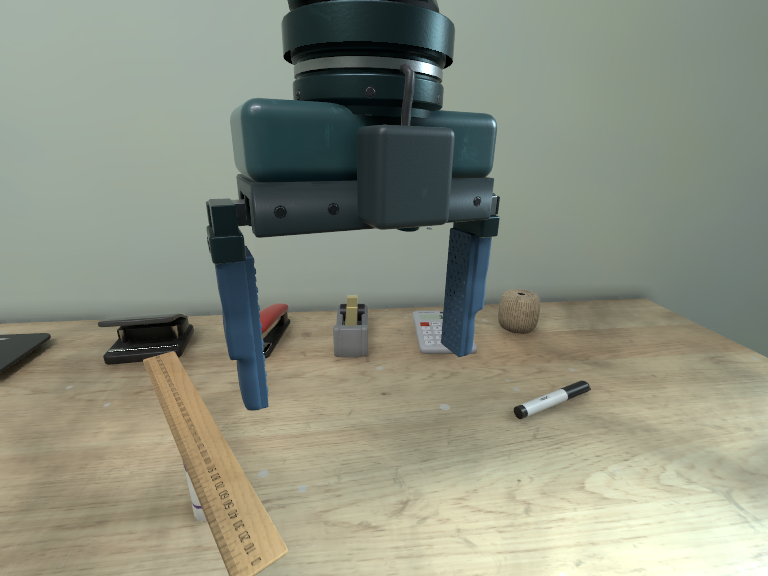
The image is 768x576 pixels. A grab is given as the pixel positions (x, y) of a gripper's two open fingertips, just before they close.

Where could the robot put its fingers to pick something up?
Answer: [[542, 391], [571, 412]]

